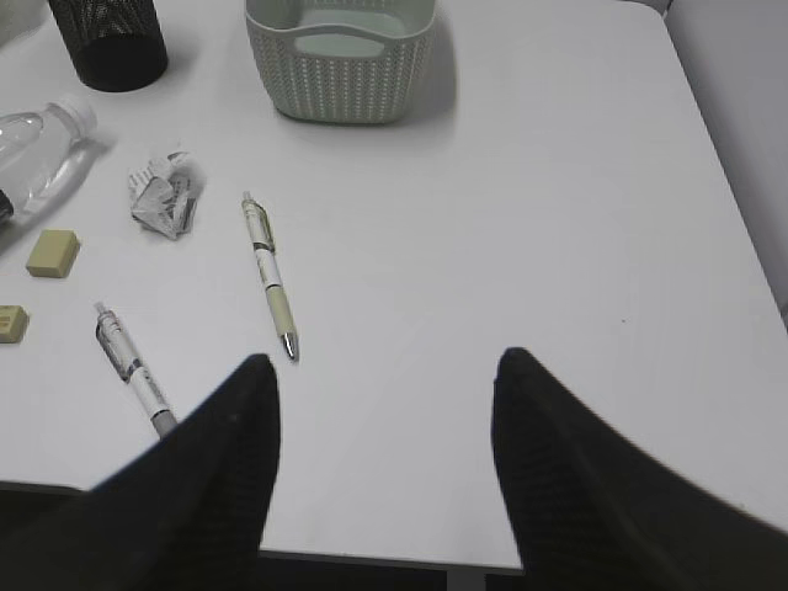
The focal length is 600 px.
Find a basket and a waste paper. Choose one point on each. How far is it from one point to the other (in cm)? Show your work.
Basket: pixel (339, 63), depth ≈ 44.8 cm
Waste paper: pixel (164, 198), depth ≈ 43.9 cm
Difference across the image ≈ 16.1 cm
Depth difference = 44.8 − 43.9 = 0.9 cm
Distance = √(difference across the image² + depth difference²) = √(16.1² + 0.9²) = 16.1 cm
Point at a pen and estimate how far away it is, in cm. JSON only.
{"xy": [269, 275], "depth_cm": 40.5}
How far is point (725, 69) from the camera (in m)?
0.545
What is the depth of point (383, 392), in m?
0.369
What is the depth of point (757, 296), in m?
0.431
